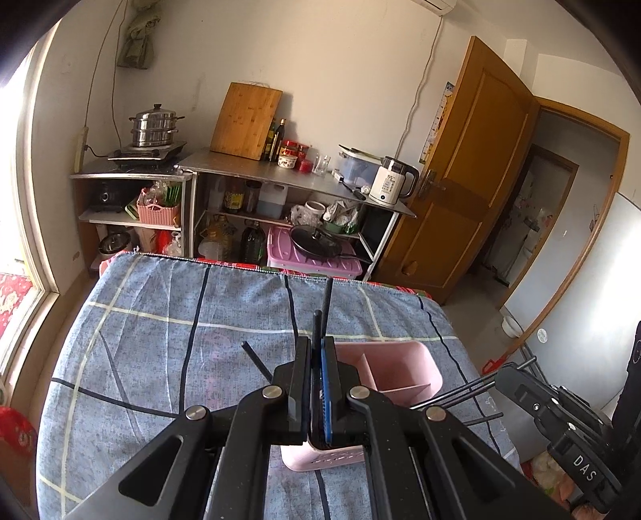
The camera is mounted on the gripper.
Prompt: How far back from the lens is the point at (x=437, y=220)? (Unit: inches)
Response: 55.0 in from the camera.

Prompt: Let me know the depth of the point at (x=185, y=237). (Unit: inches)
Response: Roughly 43.2 in.

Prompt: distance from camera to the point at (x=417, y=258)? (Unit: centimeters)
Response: Approximately 157.5 cm.

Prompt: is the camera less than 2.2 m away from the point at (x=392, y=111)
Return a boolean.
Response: True

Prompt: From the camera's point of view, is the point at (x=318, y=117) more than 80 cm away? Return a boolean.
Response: True

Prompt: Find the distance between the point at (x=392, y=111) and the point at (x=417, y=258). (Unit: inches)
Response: About 39.7 in.

